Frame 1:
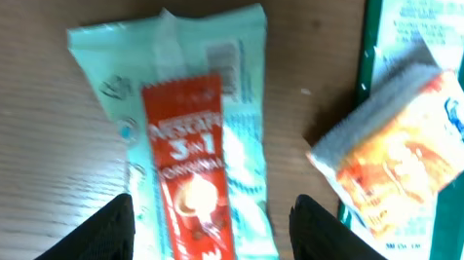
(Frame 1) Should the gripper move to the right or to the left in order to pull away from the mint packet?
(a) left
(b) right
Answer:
b
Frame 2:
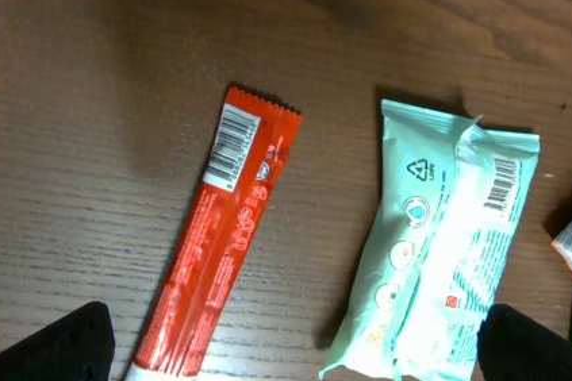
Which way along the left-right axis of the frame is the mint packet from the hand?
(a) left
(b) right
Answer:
b
